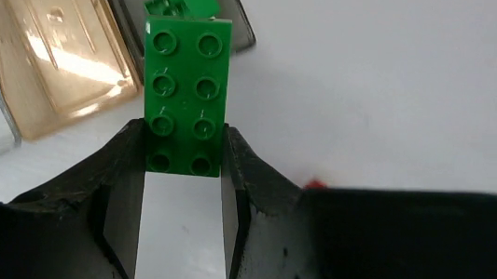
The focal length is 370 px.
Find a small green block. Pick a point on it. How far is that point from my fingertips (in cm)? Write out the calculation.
Where the fingertips would meet: at (183, 132), depth ~ 14.9 cm
Small green block: at (186, 48), depth ~ 13.5 cm
Forward = object depth - fingertip depth = 13.5 - 14.9 = -1.4 cm
Right of the fingertips ~ 0.2 cm
Down from the fingertips ~ -3.2 cm
Distance = sqrt(forward**2 + right**2 + down**2) = sqrt((-1.4)**2 + 0.2**2 + (-3.2)**2) = 3.5 cm
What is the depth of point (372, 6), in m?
0.321
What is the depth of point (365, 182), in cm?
32.7
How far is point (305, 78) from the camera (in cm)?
31.5
